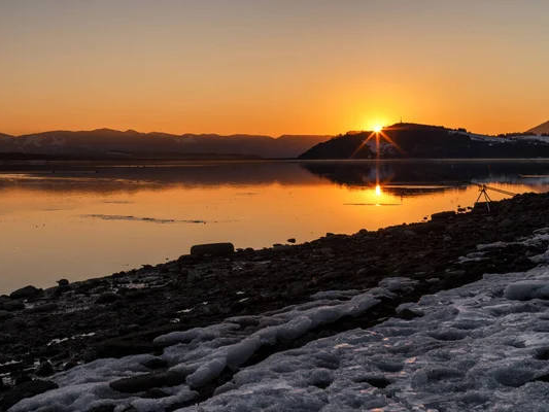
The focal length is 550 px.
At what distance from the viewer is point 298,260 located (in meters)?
20.5

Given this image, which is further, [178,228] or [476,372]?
[178,228]

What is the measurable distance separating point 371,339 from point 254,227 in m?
25.3

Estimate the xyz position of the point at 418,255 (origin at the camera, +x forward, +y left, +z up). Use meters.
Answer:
(17.31, -4.52, -1.57)

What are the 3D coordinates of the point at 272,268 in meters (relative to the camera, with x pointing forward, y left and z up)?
(19.12, 0.07, -2.16)

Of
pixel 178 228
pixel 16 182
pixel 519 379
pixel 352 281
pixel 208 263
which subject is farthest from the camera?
pixel 16 182

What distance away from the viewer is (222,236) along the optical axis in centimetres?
3077

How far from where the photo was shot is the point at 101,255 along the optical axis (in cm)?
2524

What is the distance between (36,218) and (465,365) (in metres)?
36.4

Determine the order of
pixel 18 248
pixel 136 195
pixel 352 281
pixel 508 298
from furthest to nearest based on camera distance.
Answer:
1. pixel 136 195
2. pixel 18 248
3. pixel 352 281
4. pixel 508 298

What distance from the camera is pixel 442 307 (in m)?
10.2

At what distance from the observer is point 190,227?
34.1 m

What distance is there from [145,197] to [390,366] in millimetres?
49684

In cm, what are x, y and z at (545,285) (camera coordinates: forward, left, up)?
(1005, -493, -145)

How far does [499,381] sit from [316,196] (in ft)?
168

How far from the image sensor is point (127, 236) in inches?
1202

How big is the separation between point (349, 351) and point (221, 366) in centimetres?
195

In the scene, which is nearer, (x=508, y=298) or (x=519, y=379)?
(x=519, y=379)

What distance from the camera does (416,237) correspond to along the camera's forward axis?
23.0m

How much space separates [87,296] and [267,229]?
17.3 meters

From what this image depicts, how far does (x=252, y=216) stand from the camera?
39.1 meters

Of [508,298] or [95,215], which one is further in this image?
[95,215]

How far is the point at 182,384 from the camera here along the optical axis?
310 inches
